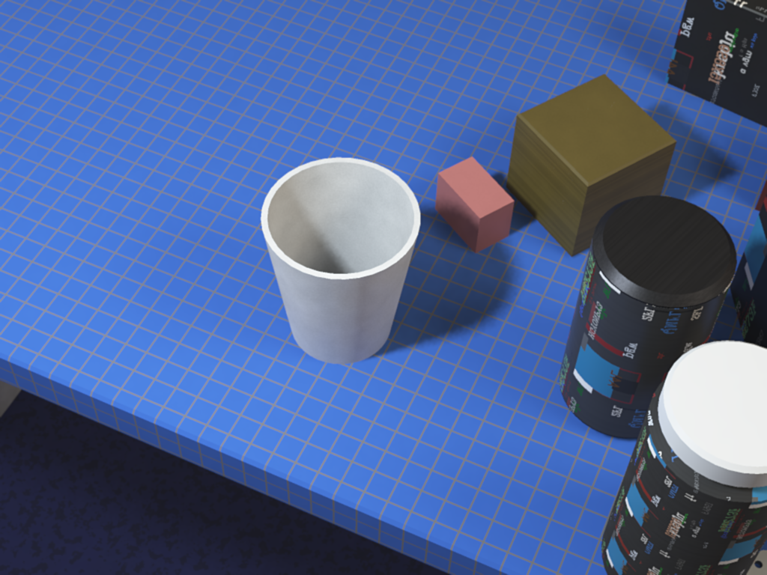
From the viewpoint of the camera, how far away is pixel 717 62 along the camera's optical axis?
790mm

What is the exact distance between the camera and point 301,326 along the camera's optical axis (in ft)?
2.183

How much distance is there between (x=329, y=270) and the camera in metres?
0.708

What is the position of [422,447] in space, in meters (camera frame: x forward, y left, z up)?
(0.658, -0.020, -0.082)

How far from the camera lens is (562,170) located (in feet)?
2.300

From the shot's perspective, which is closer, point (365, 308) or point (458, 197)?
point (365, 308)

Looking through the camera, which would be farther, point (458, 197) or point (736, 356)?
point (458, 197)

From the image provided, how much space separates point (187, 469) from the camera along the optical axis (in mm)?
1563

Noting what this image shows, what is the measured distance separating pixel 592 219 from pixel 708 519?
238mm

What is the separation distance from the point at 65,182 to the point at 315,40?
0.631 feet

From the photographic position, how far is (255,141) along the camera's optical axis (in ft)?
2.574

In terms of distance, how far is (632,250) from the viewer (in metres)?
0.583

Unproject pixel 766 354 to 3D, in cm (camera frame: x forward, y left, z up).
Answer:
(52.2, -15.6, -2.7)

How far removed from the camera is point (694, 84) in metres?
0.812

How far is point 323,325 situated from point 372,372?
0.161 ft

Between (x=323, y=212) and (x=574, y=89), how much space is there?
0.167 metres
